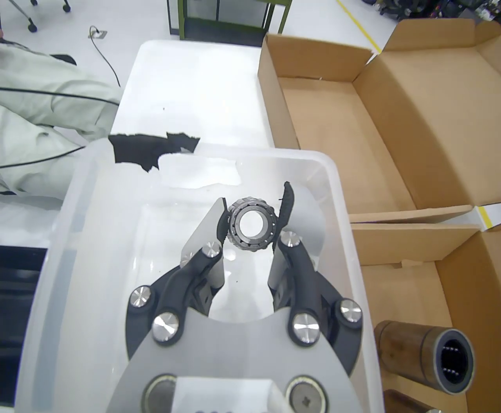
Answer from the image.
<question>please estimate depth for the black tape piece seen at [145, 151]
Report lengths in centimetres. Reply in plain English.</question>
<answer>It's 14.0 cm away.</answer>
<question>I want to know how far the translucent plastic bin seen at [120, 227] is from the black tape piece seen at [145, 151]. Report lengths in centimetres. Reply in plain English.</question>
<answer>I'd say 10.9 cm.</answer>
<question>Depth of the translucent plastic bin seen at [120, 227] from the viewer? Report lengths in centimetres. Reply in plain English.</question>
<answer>20.0 cm from the camera.</answer>
